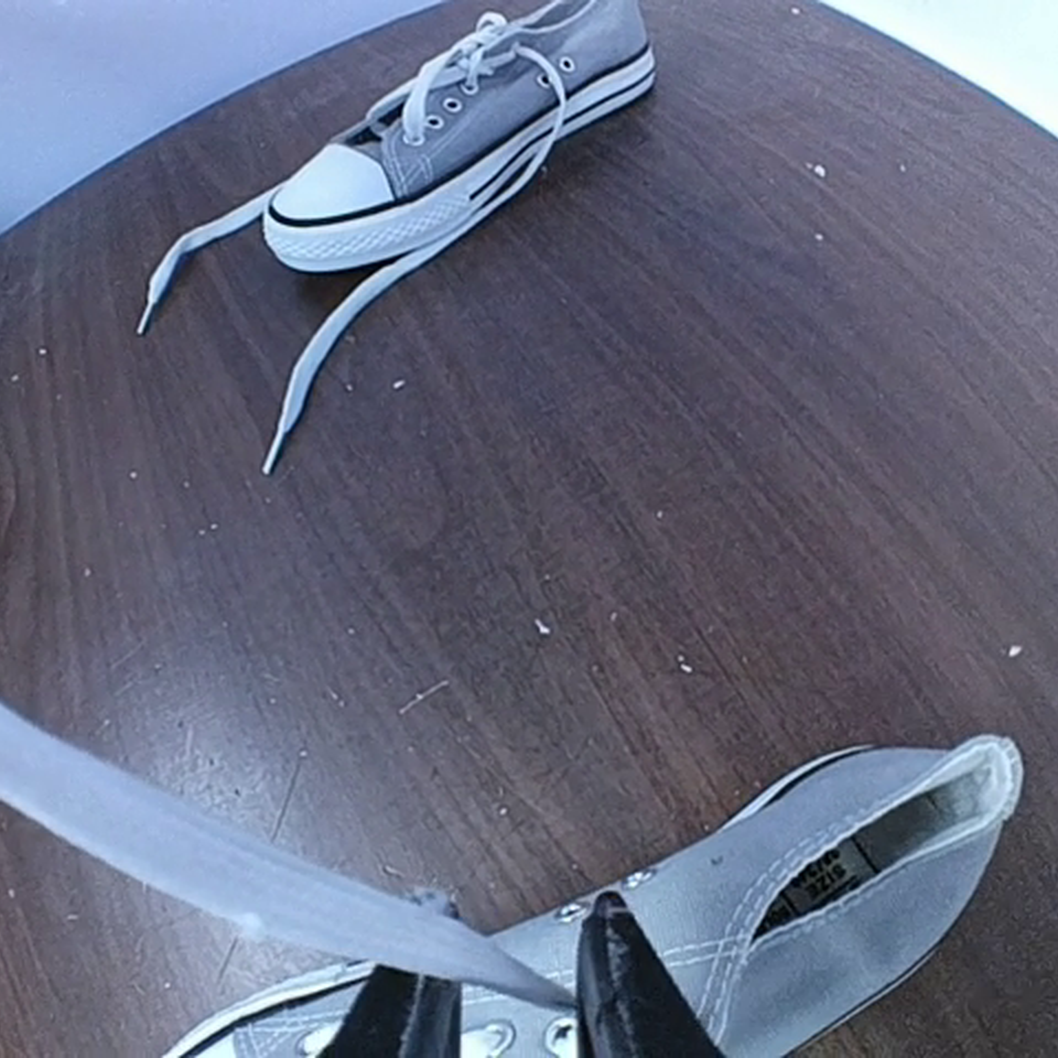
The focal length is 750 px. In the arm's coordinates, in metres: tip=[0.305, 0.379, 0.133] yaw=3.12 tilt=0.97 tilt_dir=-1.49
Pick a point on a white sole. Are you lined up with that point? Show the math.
White sole: at (378, 236)
Going straight down, the gripper lands at: (566, 929)
Gap right in the image ≈ -0.070 m
Gap up in the image ≈ 0.275 m
Image right, in the arm's axes = (cos(yaw), sin(yaw)) = (cos(3.12), sin(3.12)) = (-1.000, 0.022)
Image up, in the arm's axes = (-sin(yaw), cos(yaw)) = (-0.022, -1.000)
Move = gap right × image right + gap up × image up = -0.070 × (-1.000, 0.022) + 0.275 × (-0.022, -1.000) = (0.064, -0.277) m
Target = tip + move = (0.305, 0.379) + (0.064, -0.277) = (0.369, 0.102) m
Distance to move = √(0.064² + (-0.277)²) = 0.284 m
Lined up (within 0.02 m)? 0.284 ≥ 0.02, so no
